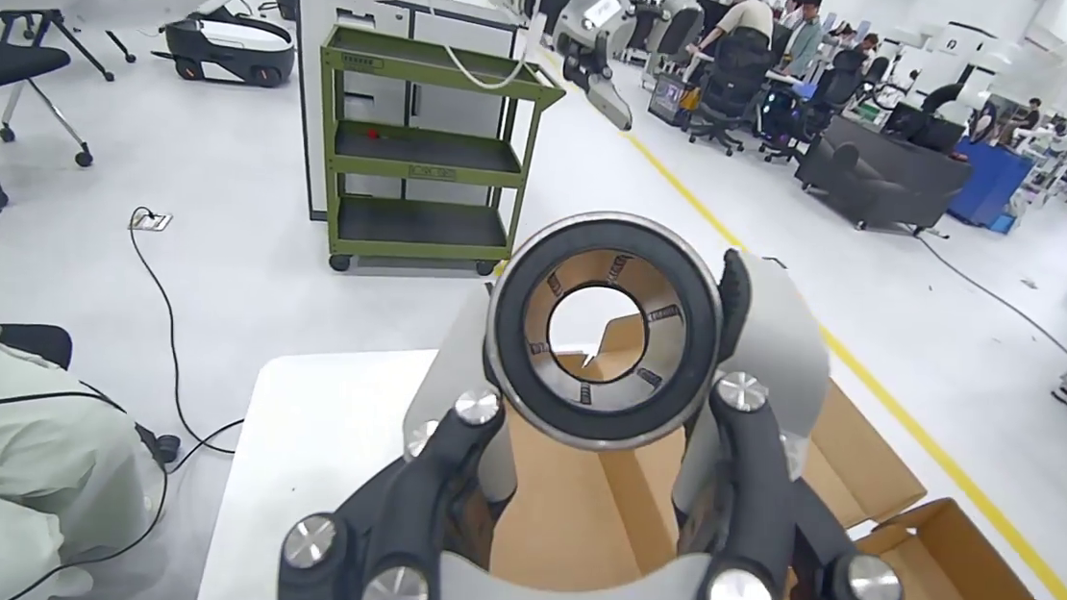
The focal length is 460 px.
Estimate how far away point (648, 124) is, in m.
3.716
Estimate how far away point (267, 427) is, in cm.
52.6
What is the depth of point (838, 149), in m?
2.953
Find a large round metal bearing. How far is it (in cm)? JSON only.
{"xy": [631, 255], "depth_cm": 9.9}
